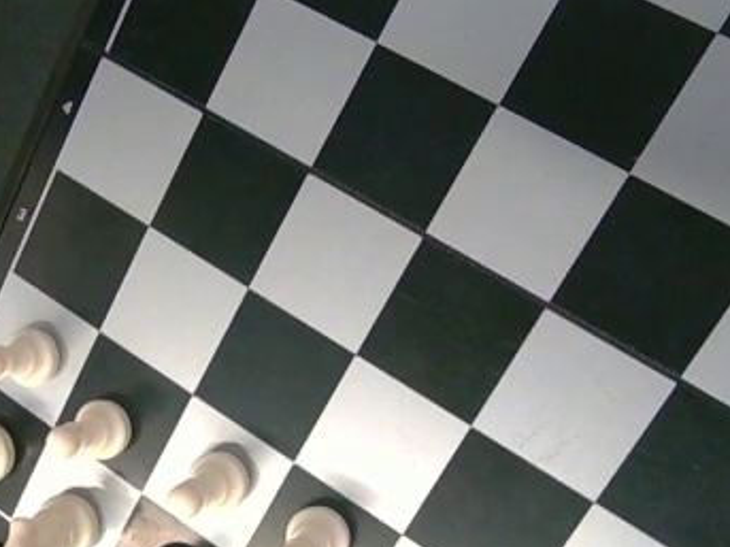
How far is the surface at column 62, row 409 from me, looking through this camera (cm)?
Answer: It's roughly 21.9 centimeters from the lens.
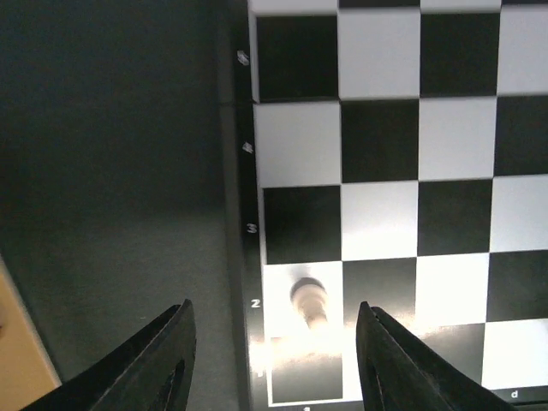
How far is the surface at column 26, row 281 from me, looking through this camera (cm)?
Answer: It's roughly 14.9 centimeters from the lens.
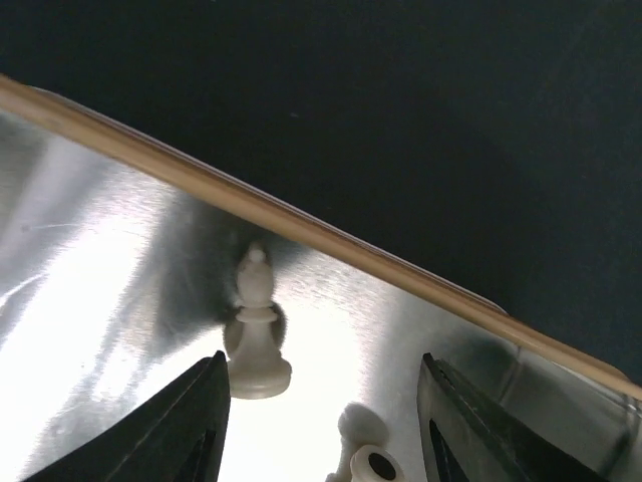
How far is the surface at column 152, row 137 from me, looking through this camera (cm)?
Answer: It's roughly 10.3 centimeters from the lens.
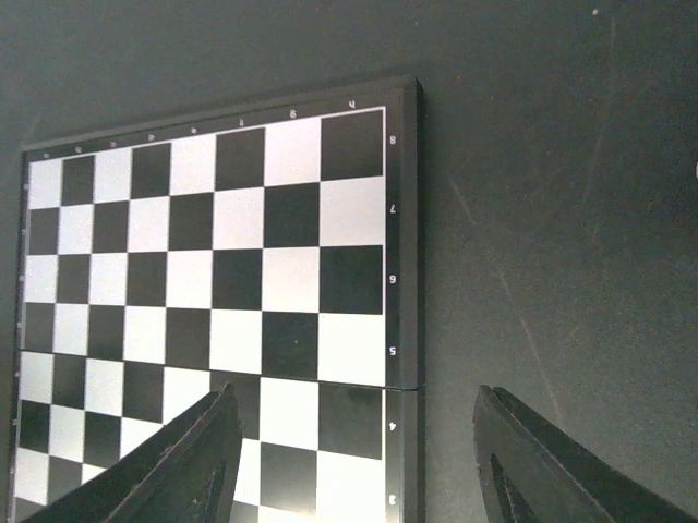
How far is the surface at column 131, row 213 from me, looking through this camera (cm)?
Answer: It's roughly 25.2 centimeters from the lens.
